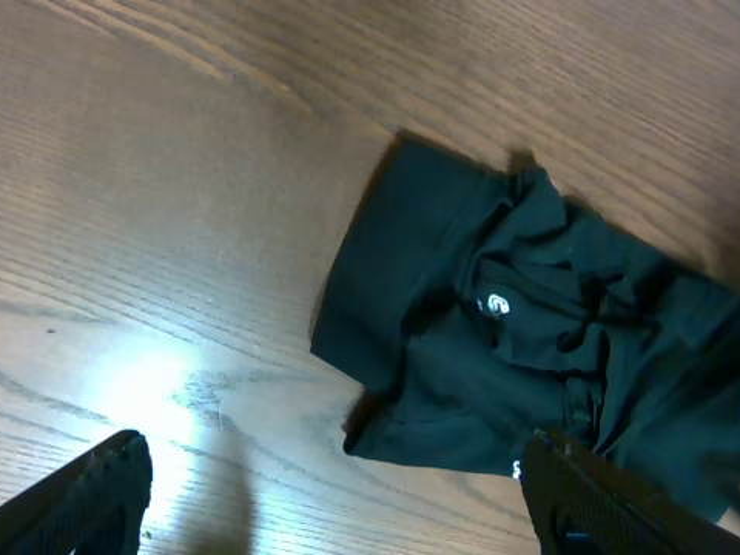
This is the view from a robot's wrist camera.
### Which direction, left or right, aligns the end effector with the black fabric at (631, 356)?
Right

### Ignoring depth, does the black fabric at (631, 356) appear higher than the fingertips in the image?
Yes

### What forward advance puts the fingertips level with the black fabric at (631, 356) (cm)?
About 25.2 centimetres

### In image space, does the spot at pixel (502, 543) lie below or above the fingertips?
Below

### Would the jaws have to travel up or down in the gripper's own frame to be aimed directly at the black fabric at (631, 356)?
Down

